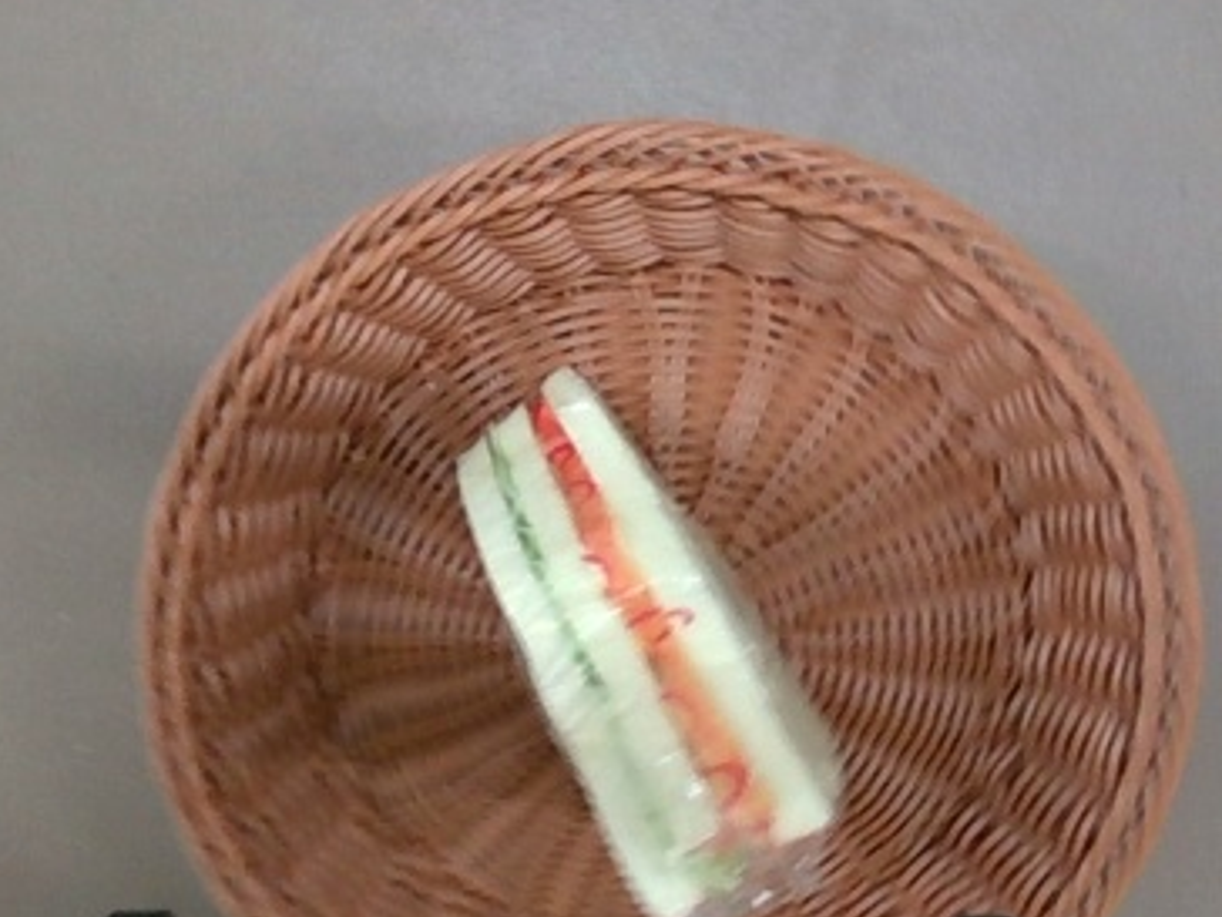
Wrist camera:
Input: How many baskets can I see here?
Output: There is one basket.
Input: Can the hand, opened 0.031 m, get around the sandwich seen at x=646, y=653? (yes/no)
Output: No.
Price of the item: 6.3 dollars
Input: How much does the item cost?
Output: 6.3 dollars
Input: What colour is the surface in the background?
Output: Grey
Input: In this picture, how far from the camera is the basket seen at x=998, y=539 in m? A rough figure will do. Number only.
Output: 0.39
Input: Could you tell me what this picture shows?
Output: A wrapped sandwich with red-orange and green fillings lies in a round brown woven basket on a grey surface.
